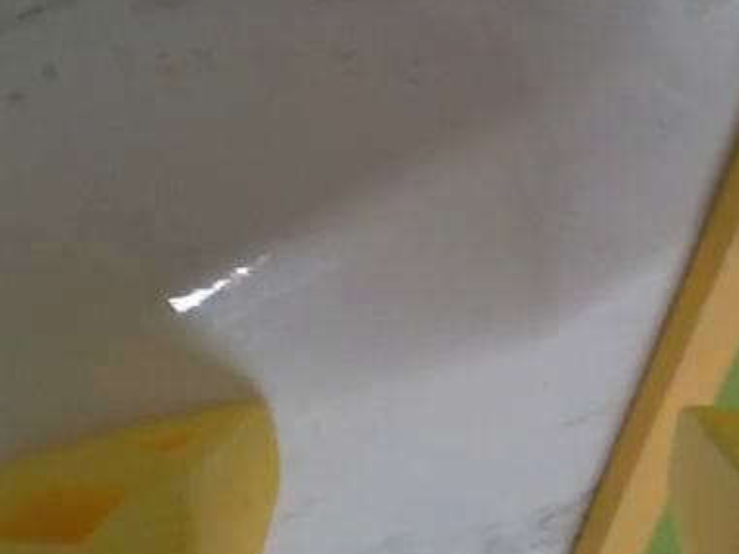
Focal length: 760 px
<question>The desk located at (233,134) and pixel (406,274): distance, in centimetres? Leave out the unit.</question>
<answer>2.6</answer>
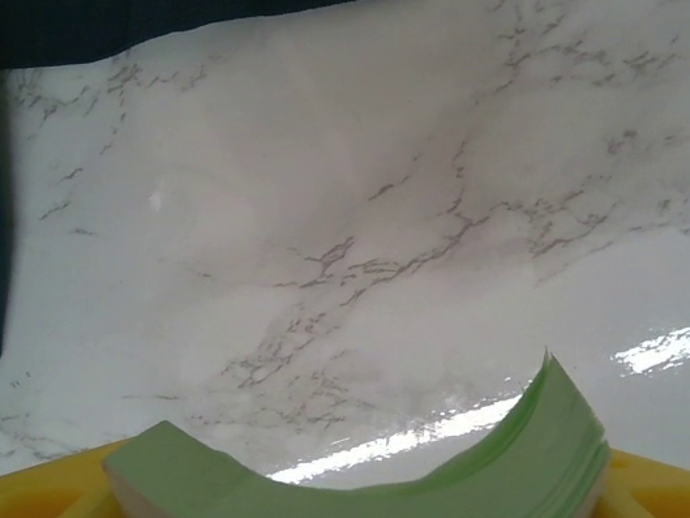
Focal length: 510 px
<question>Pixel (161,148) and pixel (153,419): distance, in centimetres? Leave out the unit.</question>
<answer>10.8</answer>
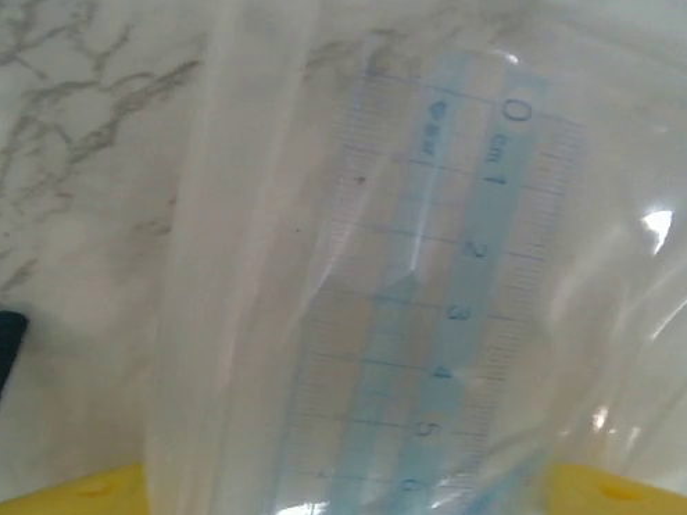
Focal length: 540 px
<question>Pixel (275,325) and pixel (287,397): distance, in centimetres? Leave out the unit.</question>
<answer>1.2</answer>
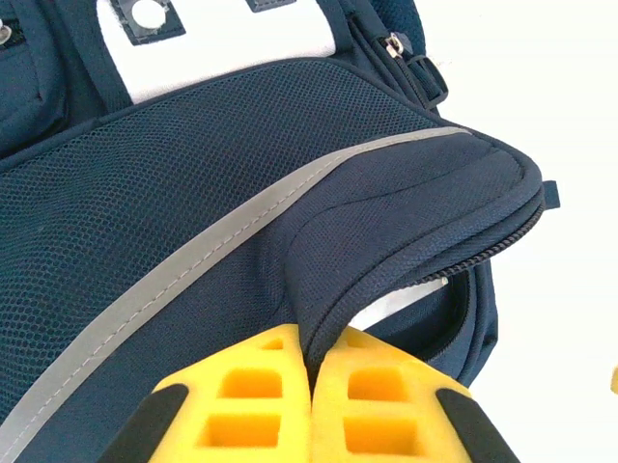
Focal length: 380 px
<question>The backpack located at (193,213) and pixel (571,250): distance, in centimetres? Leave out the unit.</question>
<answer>34.8</answer>
